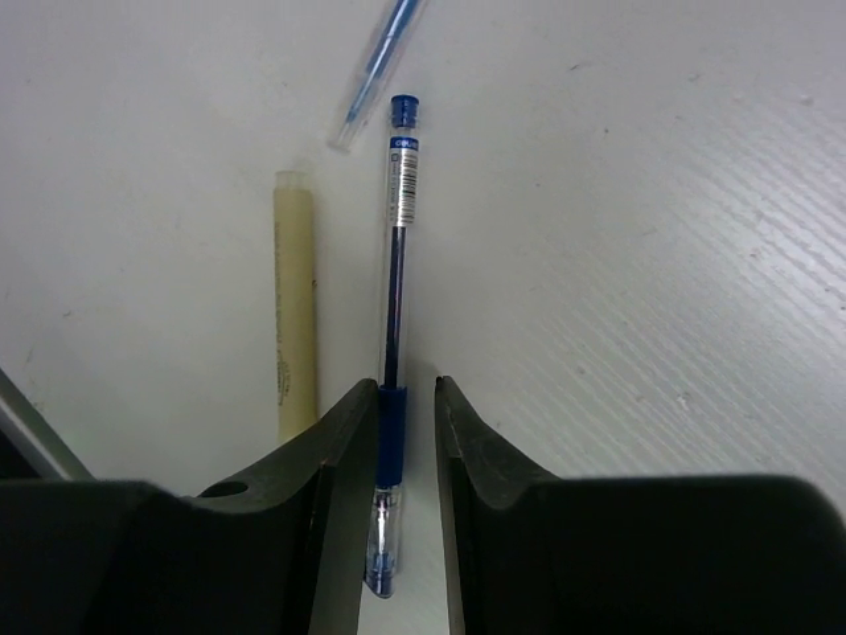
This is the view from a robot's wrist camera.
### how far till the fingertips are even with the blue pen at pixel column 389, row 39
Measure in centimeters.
8.1 centimeters

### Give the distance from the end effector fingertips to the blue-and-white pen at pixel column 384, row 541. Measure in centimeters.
5.2 centimeters

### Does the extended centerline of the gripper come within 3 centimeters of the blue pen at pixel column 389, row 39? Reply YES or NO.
NO

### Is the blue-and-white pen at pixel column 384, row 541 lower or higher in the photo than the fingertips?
lower

